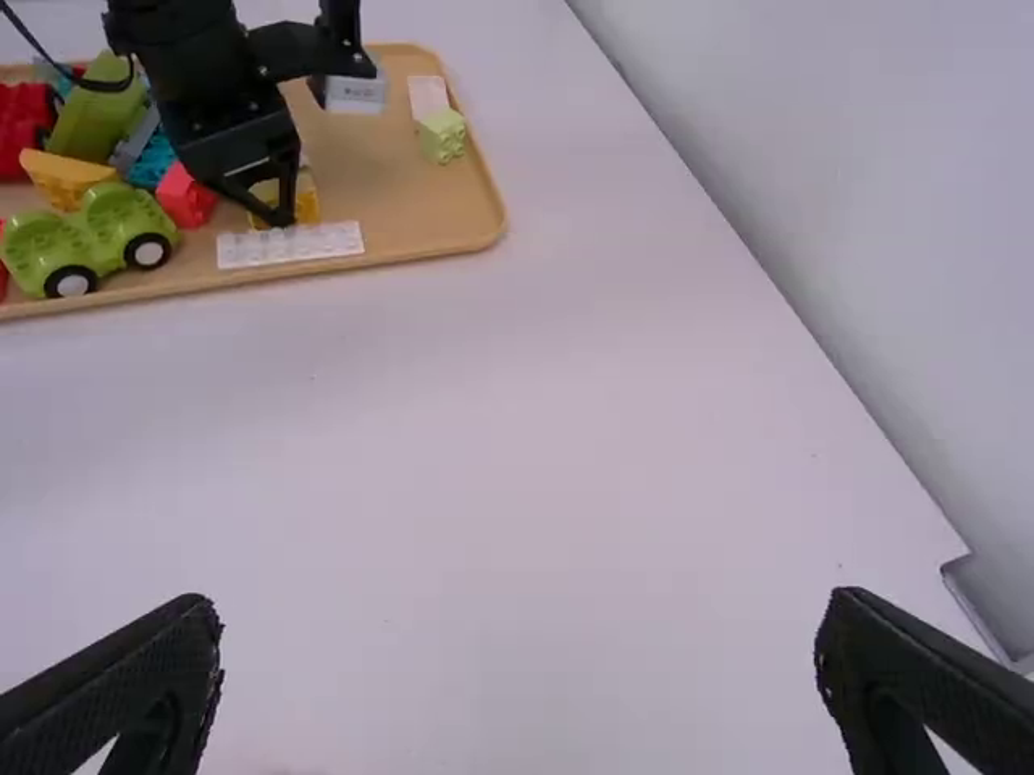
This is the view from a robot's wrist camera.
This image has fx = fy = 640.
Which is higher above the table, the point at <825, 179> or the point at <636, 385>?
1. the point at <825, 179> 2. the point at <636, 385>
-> 1. the point at <825, 179>
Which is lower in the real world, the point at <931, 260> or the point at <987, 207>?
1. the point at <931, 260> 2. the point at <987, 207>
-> 1. the point at <931, 260>
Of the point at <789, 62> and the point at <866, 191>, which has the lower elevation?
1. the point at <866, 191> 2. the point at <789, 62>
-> 1. the point at <866, 191>
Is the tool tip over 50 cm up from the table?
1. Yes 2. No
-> 2. No
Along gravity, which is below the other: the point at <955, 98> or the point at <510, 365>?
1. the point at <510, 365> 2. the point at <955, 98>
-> 1. the point at <510, 365>
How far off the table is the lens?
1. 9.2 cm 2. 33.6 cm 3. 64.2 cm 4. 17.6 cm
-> 2. 33.6 cm
